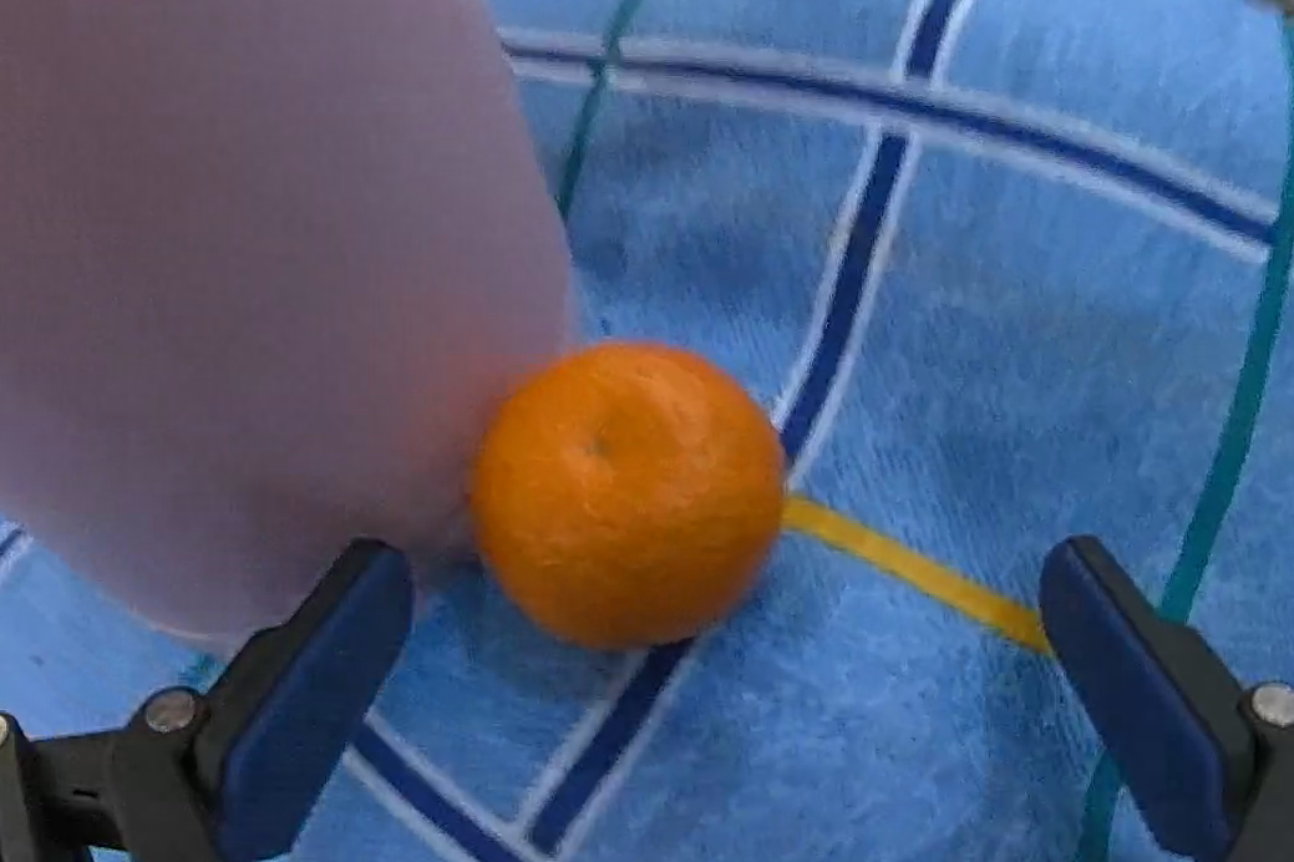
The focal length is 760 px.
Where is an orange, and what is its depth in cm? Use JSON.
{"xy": [629, 493], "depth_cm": 9.6}
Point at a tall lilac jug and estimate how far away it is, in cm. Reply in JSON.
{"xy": [125, 100], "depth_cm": 5.4}
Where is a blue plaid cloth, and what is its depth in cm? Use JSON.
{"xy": [1121, 287], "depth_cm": 11.3}
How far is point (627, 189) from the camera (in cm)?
16.2
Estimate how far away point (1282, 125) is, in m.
0.106
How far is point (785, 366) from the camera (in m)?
0.139
